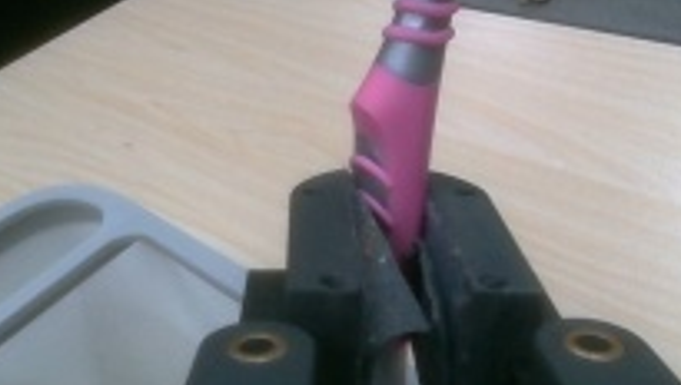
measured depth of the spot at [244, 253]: 32.0 centimetres
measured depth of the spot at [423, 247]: 9.3 centimetres
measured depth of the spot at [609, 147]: 33.3 centimetres
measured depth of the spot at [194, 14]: 52.7 centimetres
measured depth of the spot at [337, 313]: 7.5 centimetres
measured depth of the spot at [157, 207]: 35.5 centimetres
